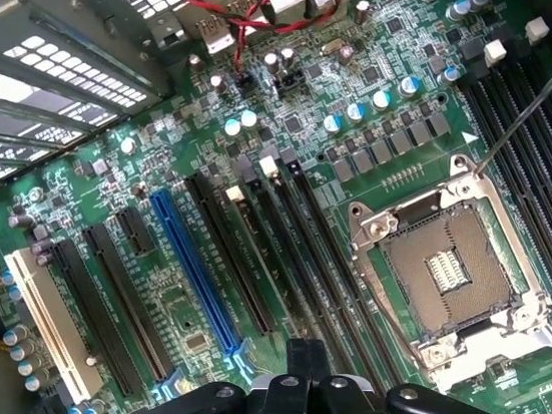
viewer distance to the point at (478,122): 8 inches.
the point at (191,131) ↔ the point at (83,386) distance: 6 inches.
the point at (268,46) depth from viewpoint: 8 inches.
